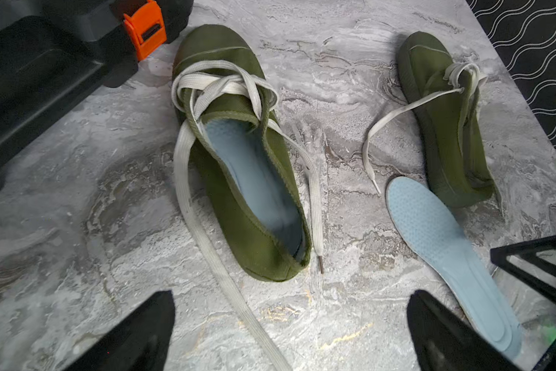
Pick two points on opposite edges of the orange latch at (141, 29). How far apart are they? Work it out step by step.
True size ~ 3.7 cm
Opposite edges: (128, 35), (163, 22)
Size in the image = sqrt((163 - 128)**2 + (35 - 22)**2) = 37 px
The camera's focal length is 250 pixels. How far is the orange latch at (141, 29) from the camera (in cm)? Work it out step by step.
Depth = focal length * true size / size in the image = 250 * 3.7 / 37 = 25.0 cm
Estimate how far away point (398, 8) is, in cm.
45.6
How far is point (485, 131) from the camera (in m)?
0.429
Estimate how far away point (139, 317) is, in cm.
7.7
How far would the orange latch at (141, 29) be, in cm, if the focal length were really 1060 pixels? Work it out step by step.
Depth = focal length * true size / size in the image = 1060 * 3.7 / 37 = 106.0 cm
